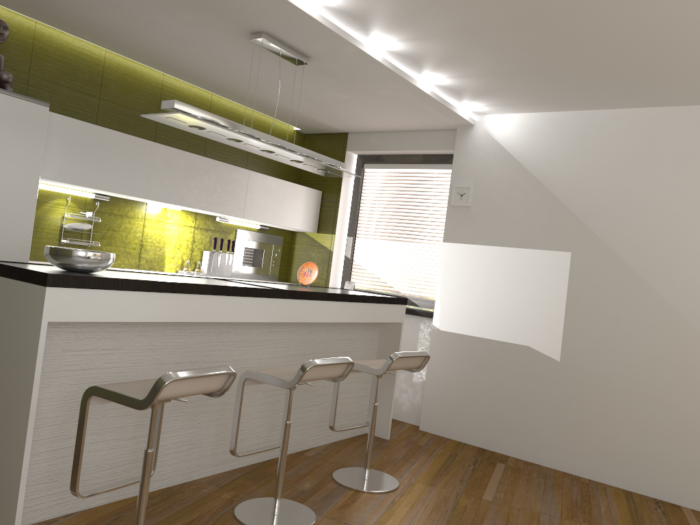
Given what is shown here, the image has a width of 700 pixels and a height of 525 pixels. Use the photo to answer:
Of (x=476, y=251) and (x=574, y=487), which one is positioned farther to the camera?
(x=476, y=251)

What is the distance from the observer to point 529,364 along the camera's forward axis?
15.6 feet

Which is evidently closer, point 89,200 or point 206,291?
point 206,291

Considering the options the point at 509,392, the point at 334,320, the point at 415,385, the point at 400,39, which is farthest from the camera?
the point at 415,385

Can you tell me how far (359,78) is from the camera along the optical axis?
434cm

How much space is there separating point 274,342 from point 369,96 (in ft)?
6.88

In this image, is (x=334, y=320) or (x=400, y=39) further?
(x=334, y=320)

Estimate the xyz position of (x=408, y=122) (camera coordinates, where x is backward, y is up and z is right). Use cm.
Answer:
(-539, 124, 52)

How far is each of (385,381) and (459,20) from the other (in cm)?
277

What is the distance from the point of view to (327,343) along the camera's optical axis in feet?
14.3

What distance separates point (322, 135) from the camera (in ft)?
20.6

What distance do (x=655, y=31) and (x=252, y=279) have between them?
402 centimetres

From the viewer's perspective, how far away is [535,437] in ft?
15.4

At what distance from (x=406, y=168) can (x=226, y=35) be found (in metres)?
2.51

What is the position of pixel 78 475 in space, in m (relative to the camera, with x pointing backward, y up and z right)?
(-2.34, -0.82, -1.04)

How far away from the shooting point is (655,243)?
432 centimetres

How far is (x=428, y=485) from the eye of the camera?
3864 millimetres

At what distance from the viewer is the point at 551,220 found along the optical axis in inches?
187

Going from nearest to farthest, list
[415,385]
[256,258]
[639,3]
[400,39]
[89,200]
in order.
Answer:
[639,3] < [400,39] < [89,200] < [415,385] < [256,258]

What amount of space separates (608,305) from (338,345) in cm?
201

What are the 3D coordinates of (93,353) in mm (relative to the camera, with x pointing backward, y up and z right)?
(-2865, -431, -1213)

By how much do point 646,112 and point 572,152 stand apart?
1.88ft

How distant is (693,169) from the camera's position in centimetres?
422
